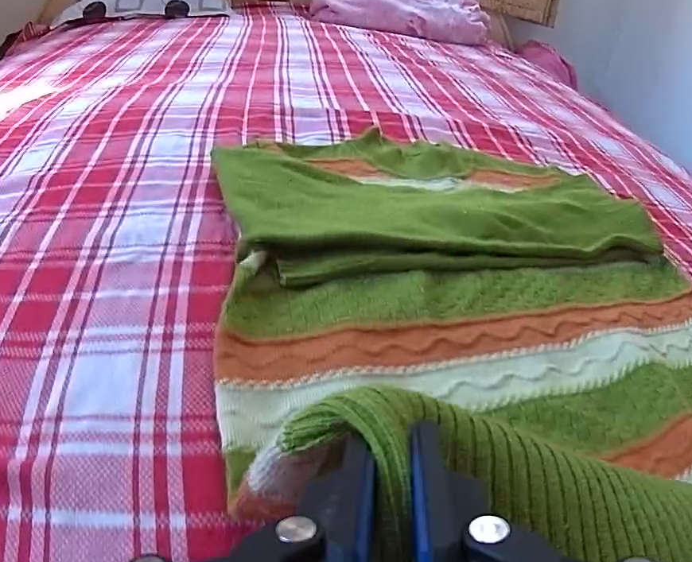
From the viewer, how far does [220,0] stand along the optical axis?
1356 millimetres

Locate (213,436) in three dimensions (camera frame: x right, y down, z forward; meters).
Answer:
(-0.066, 0.075, 0.223)

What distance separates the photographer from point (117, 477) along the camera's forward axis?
196 mm

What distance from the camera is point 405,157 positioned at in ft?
1.660

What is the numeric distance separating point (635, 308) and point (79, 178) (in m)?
0.502

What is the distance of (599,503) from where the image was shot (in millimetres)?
111

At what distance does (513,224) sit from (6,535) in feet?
1.292

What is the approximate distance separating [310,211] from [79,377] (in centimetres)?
20.6

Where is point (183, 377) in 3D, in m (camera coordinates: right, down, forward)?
(-0.088, 0.050, 0.249)

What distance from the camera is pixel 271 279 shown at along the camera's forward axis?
1.022 ft

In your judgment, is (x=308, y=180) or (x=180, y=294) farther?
(x=308, y=180)

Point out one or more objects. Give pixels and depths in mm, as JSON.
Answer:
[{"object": "green sweater", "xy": [456, 277], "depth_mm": 331}, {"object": "plaid bed", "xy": [10, 285], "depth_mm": 288}]

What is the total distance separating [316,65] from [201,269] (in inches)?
25.19

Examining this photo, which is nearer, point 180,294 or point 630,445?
point 630,445

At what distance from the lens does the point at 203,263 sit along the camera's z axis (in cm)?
33.4

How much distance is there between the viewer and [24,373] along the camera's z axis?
0.230 metres

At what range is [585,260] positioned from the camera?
0.368 metres
